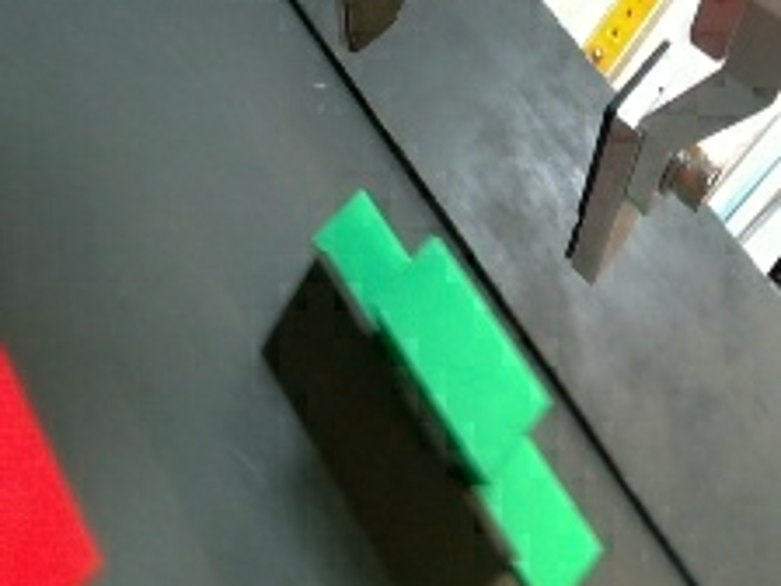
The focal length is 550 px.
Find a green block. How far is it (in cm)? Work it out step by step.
Pixel: (451, 343)
Edge pixels: (419, 387), (500, 333)
Size in the image = sqrt((500 - 419)^2 + (387 - 333)^2) = 97 px
Actual size: about 3.2 cm
Depth = focal length * actual size / size in the image = 550 * 3.2 / 97 = 18.1 cm
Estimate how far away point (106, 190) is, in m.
0.237
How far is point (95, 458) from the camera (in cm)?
17.2
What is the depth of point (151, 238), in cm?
23.9
